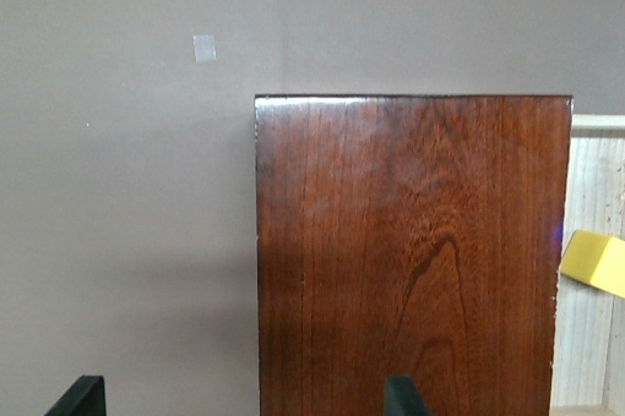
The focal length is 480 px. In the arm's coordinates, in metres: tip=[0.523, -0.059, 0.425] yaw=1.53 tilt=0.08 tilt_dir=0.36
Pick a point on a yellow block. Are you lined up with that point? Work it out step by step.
Yellow block: pixel (606, 263)
Going straight down, the gripper lands at: (254, 246)
Offset right in the picture ≈ 0.332 m
Offset up in the picture ≈ -0.038 m
Picture right, in the arm's axes = (cos(yaw), sin(yaw)) = (cos(1.53), sin(1.53)) = (0.041, 0.999)
Picture up, in the arm's axes = (-sin(yaw), cos(yaw)) = (-0.999, 0.041)
Move = offset right × picture right + offset up × picture up = 0.332 × (0.041, 0.999) + (-0.038) × (-0.999, 0.041) = (0.052, 0.330) m
Target = tip + move = (0.523, -0.059) + (0.052, 0.330) = (0.575, 0.271) m
Distance to move = √(0.052² + 0.330²) = 0.334 m
Lined up (within 0.02 m)? 0.334 ≥ 0.02, so no
